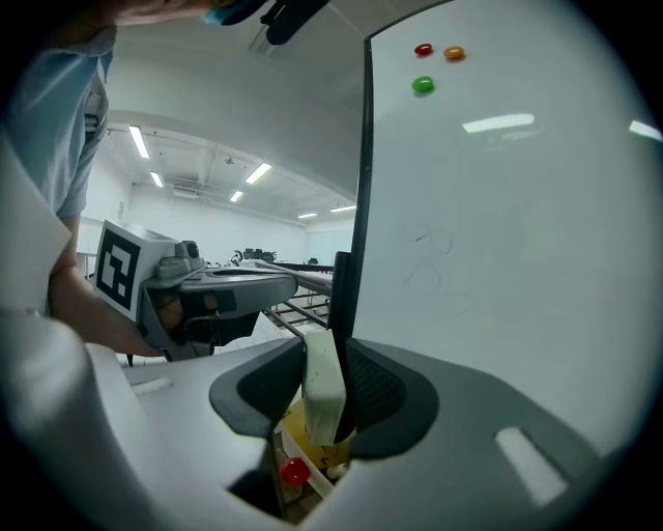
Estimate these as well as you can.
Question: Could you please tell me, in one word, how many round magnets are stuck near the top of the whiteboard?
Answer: Three

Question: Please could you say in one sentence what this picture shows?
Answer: It is a wide-angle view of a gripper holding a pale block next to a whiteboard, with a person and another marked device to the left.

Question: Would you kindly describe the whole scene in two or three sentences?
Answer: A gripper with dark fingers holds a pale, block-shaped object beside a large whiteboard with colourful magnets near its top. On the left, a person in a light blue shirt has an arm near a grey device bearing a black-and-white square marker. Behind them is a bright white room with ceiling lights.

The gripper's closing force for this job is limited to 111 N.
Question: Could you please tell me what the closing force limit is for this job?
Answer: The closing force is limited to 111 N.

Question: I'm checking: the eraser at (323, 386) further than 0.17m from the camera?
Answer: No.

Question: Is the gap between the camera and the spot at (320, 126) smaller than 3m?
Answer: Yes.

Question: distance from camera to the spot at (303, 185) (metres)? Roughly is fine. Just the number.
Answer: 4.3

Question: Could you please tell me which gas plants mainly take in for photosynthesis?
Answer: Carbon dioxide

